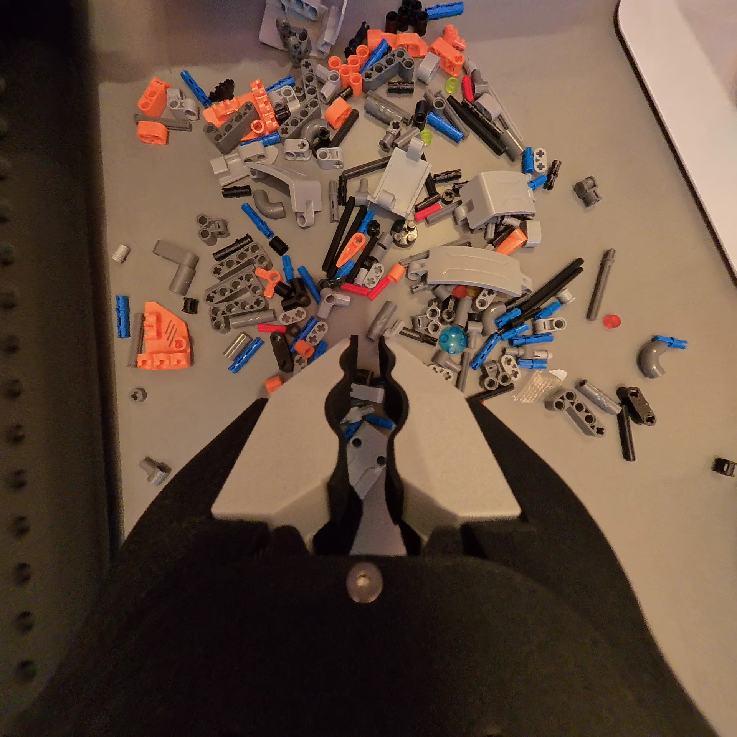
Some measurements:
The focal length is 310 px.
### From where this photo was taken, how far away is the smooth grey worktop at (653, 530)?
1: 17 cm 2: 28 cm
1

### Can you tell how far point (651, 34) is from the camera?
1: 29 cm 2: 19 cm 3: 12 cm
2

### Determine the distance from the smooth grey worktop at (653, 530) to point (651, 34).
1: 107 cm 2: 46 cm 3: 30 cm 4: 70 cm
3

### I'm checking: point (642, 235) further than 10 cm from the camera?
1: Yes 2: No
1

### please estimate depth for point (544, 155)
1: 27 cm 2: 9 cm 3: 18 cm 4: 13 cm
3

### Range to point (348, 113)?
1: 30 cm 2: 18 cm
2

